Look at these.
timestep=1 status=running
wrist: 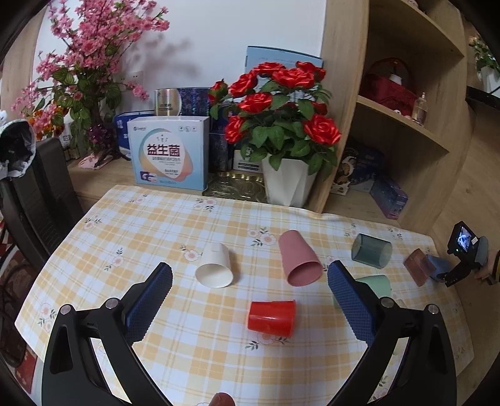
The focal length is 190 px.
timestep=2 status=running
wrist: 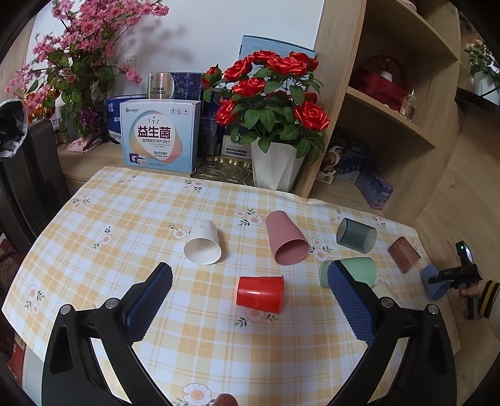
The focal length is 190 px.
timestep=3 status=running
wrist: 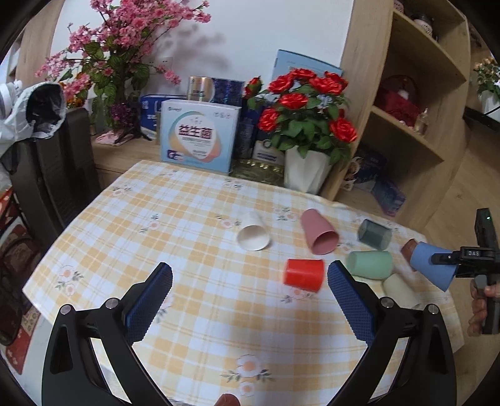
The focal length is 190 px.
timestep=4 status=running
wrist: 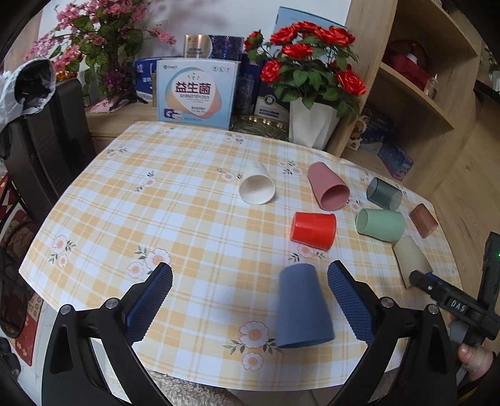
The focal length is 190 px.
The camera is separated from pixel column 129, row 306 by 6.4 cm.
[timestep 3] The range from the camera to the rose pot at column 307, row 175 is 56.6 cm.
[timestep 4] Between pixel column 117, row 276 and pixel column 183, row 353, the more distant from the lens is pixel column 117, row 276.
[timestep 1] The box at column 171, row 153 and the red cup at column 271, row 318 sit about 52.4 cm from each other.
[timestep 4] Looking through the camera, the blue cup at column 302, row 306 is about 19.1 cm away.
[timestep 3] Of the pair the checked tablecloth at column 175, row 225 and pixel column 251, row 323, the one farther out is the checked tablecloth at column 175, row 225.
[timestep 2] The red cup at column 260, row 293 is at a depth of 25.4 cm.
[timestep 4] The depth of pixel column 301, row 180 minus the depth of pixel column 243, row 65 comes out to -11.7 cm.
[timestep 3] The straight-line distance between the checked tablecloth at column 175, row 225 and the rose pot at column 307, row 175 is 40.0 cm.
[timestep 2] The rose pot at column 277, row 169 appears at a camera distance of 50.2 cm.
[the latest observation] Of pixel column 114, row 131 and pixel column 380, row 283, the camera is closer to pixel column 380, row 283.
